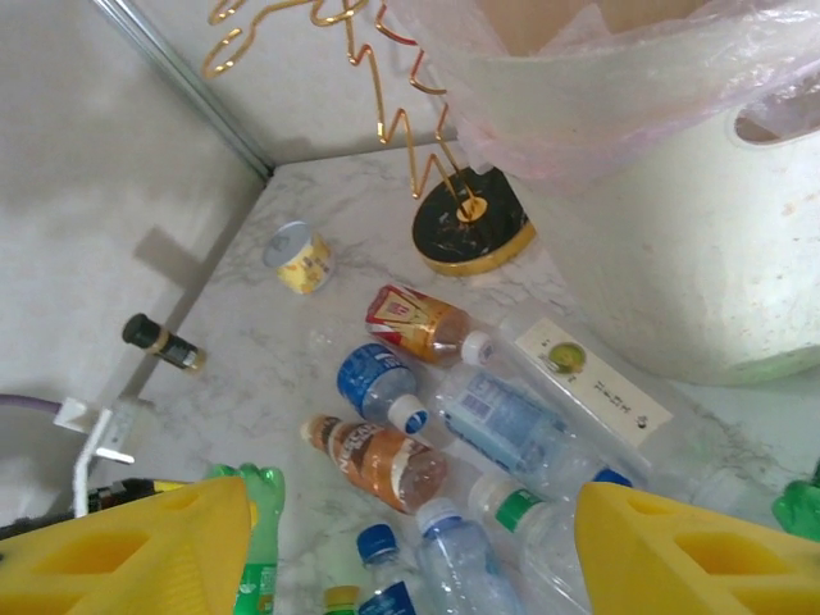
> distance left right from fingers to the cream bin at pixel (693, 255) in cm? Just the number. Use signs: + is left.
-13.5
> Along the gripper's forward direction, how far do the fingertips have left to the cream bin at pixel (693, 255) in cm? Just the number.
16.3
